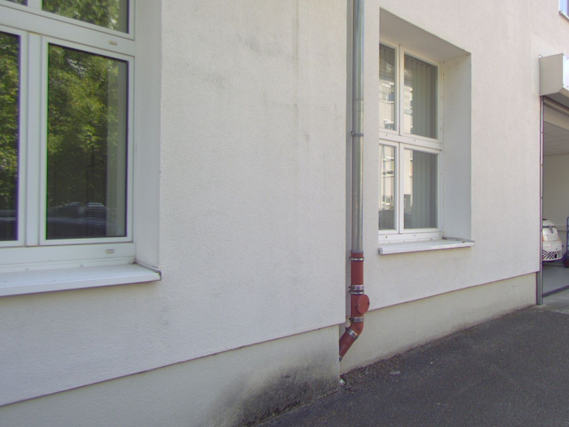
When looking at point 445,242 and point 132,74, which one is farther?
point 445,242

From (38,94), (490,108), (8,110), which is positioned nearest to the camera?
(38,94)

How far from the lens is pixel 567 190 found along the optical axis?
11.4 metres

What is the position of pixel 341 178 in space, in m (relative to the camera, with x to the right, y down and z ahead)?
(0.49, -0.28, 3.48)

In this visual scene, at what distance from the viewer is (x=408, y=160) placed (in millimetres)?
5342

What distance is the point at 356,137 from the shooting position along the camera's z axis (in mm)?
3659

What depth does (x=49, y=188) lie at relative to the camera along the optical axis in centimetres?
256

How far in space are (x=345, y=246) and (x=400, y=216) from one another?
1.43 metres

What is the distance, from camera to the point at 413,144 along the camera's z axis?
4963 millimetres

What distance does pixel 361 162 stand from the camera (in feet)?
11.8

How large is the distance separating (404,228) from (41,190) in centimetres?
369

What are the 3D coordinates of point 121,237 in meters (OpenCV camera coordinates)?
(-1.04, 0.15, 2.77)

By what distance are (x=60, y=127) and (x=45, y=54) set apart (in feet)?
1.42

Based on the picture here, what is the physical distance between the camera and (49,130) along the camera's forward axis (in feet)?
8.36

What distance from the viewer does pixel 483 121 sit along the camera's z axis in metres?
5.18

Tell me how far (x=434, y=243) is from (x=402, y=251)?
0.44 meters

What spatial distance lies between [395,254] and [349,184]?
92cm

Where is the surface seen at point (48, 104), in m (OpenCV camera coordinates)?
(-1.39, -0.62, 2.56)

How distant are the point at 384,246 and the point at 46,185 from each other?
3053 millimetres

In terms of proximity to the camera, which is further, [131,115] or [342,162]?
[342,162]

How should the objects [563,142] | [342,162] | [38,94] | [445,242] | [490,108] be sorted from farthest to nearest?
[563,142], [490,108], [445,242], [342,162], [38,94]

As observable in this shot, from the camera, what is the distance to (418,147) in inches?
199

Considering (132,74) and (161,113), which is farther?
(132,74)
